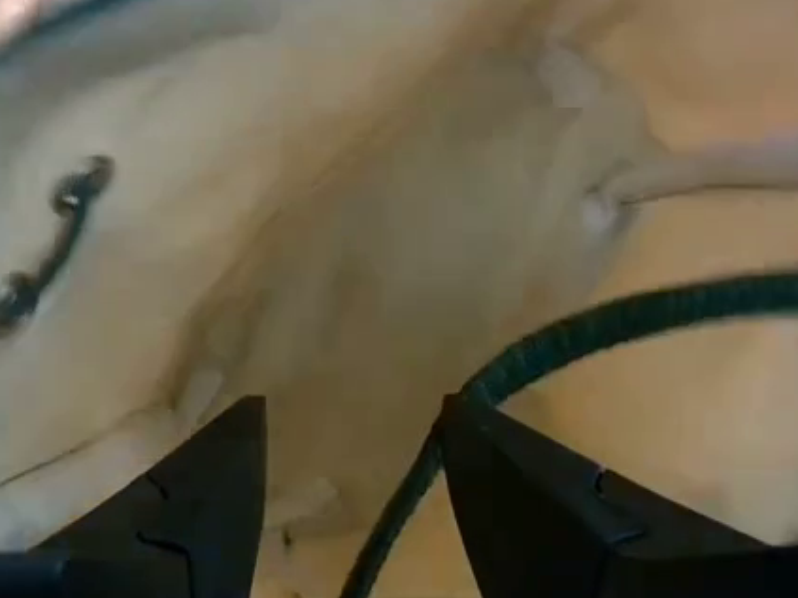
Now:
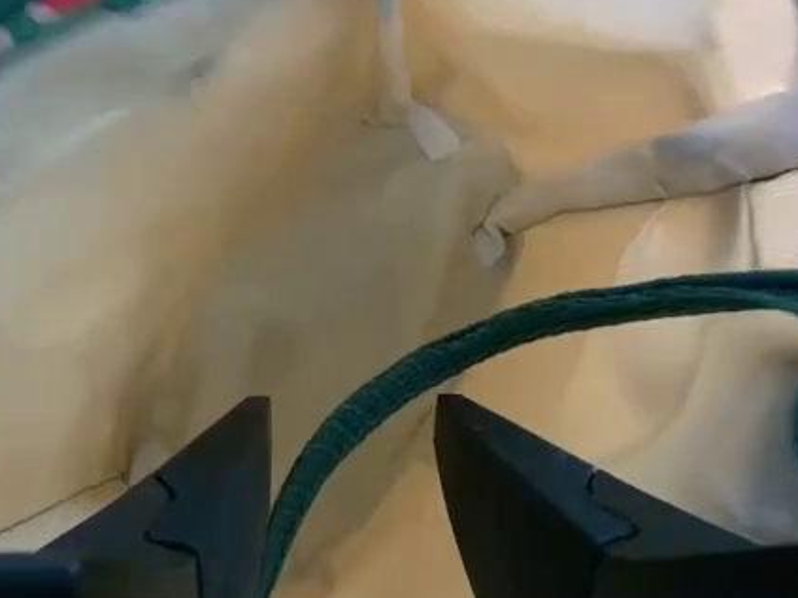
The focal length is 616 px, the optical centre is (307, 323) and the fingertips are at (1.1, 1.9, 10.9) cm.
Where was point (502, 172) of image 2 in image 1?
[635, 134]
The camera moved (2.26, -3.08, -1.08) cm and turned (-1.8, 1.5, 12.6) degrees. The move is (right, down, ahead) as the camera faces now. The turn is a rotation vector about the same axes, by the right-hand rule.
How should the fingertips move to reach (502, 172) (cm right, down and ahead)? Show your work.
In image 1: (635, 134)
Lens distortion: small
Without the rotation = (635, 134) rotated by (1.8, -1.5, -12.6) degrees = (568, 50)
Parallax in y = 50 - 172 = -122 px
Pixels from centre = 50 - 323 = -273 px
Depth = (focal length · move down - pixels from centre · move ahead) / parallax = (616 · (-3.08) - (-273) · (-1.08)) / (-122) = (-1897.28 - 294.84) / (-122) = -2192.12 / (-122) = 18.0 cm
Right of the camera = (x - centre x) · depth / focal length = (502 - 307) · 18.0 / 616 = 5.7 cm
Down from the camera = (y - centre y) · depth / focal length = (172 - 323) · 18.0 / 616 = -4.4 cm
From the fingertips = (right, down, depth) - fingertips = (5.7, -4.4, 18.0) - (1.1, 1.9, 10.9) = (4.6, -6.3, 7.1) cm
Would closing now pinch that exact spot? no
